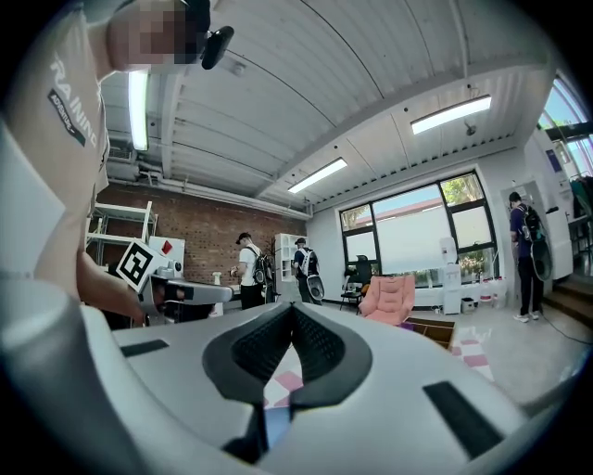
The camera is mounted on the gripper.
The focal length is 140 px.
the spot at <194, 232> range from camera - 233cm
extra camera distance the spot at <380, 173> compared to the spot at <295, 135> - 88cm
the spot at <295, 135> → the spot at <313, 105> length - 54cm
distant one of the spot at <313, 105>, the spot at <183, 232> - the spot at <183, 232>
